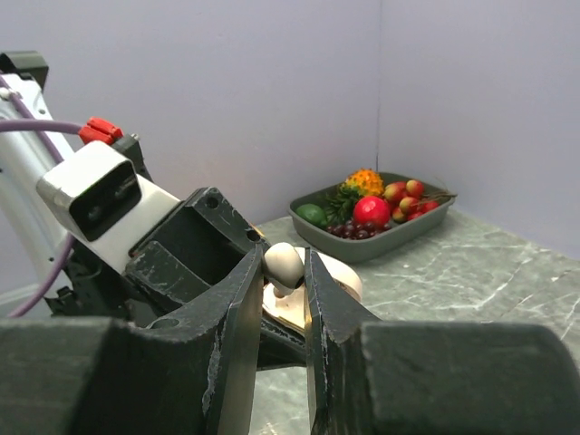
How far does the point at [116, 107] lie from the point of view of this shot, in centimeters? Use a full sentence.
Looking through the camera, the point at [116, 107] is about 65.7 centimeters away.
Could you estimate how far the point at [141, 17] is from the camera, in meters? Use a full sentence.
The point at [141, 17] sits 0.627 meters from the camera.
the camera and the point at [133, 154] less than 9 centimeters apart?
No.
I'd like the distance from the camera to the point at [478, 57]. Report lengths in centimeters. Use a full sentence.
In this image, the depth of the point at [478, 57] is roughly 71.1 centimeters.
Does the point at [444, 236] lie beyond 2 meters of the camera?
No.
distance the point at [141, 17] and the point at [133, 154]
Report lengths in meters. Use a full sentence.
Taking depth into account, the point at [141, 17] and the point at [133, 154] are 0.558 meters apart.
